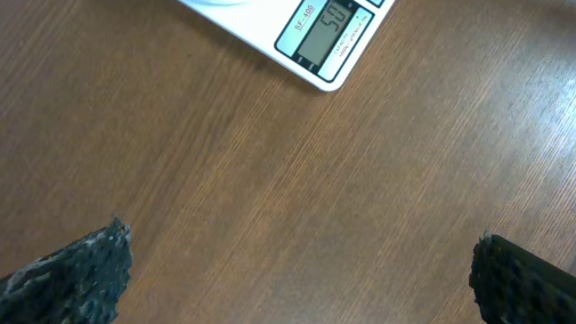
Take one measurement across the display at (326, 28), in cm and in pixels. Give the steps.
True span ≈ 5.1 cm
Edges: (307, 60), (341, 6)
Apparent span = √((341 - 307)² + (60 - 6)²) = 64 px
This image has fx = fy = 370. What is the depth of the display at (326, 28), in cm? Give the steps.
Depth = focal length · true span / apparent span = 370 · 5.1 / 64 = 29.5 cm
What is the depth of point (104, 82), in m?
0.317
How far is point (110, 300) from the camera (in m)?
0.087
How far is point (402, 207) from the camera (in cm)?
30.1
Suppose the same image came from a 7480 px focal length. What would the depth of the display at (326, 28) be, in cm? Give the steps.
Depth = focal length · true span / apparent span = 7480 · 5.1 / 64 = 596.1 cm
